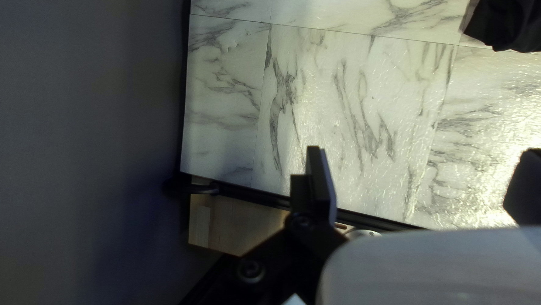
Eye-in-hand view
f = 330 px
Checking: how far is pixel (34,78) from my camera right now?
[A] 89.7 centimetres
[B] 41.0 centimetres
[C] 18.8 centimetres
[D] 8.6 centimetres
B
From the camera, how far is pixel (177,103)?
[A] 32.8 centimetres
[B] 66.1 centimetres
B
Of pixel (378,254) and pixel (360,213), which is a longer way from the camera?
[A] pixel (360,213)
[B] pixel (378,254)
A
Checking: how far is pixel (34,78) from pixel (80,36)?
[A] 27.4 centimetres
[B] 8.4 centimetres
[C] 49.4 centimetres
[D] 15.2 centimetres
B
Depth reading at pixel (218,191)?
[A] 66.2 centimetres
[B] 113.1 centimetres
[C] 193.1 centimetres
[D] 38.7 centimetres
A
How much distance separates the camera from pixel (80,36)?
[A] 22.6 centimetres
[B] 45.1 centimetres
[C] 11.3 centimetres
B
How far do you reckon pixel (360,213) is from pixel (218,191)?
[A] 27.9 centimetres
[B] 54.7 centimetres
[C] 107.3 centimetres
A
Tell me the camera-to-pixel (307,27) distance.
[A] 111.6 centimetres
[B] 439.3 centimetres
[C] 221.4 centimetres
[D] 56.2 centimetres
D
